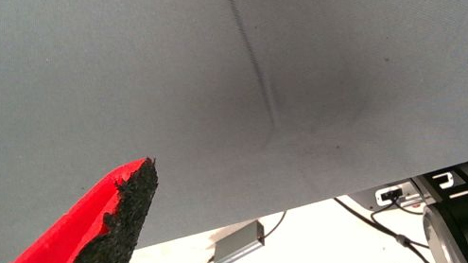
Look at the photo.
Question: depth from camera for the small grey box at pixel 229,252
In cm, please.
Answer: Roughly 143 cm.

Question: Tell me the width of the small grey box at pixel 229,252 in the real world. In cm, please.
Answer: Probably around 9 cm.

